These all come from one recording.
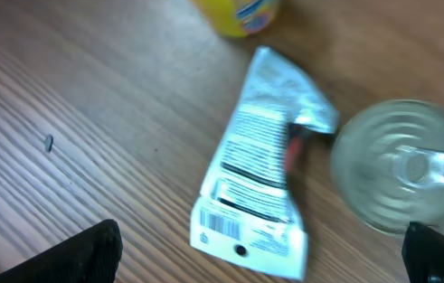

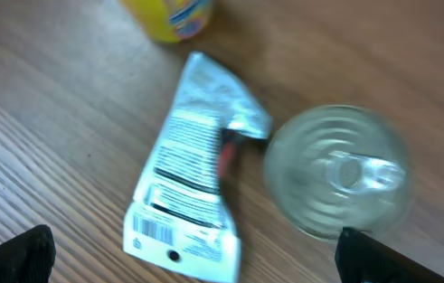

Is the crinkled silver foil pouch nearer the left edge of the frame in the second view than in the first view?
yes
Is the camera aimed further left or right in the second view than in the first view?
right
